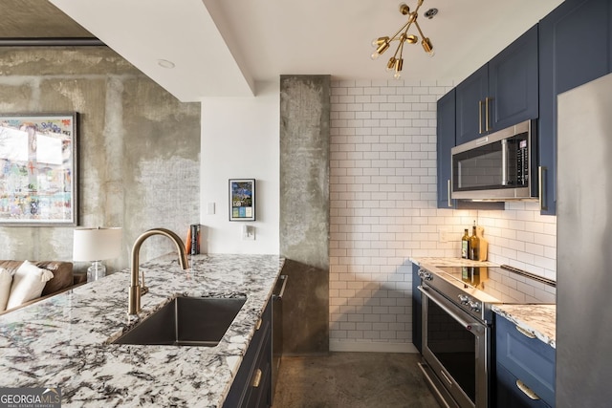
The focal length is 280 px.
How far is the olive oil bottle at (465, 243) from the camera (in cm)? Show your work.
Opposite edges: (465, 228), (465, 258)
Physical size ≈ 27.6 cm
Size in pixels = 258 - 228 = 30 px
Distance = focal length · physical size / size in pixels = 280 · 27.6 / 30 = 257.6 cm
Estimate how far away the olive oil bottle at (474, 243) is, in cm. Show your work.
Opposite edges: (474, 220), (474, 260)
Physical size ≈ 35.4 cm
Size in pixels = 260 - 220 = 40 px
Distance = focal length · physical size / size in pixels = 280 · 35.4 / 40 = 247.8 cm
